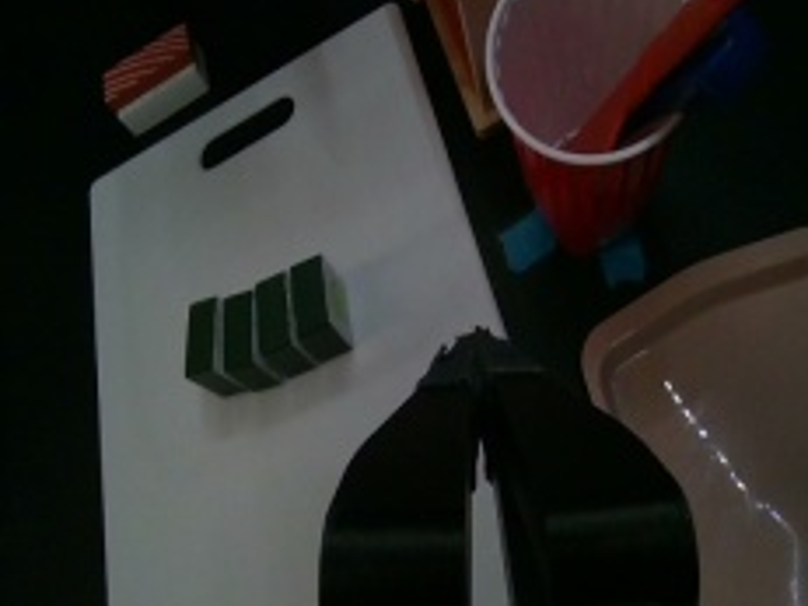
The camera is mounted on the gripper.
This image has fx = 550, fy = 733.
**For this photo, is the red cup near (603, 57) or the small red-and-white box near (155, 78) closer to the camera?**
The red cup.

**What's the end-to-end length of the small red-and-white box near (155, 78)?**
Approx. 8.0 cm.

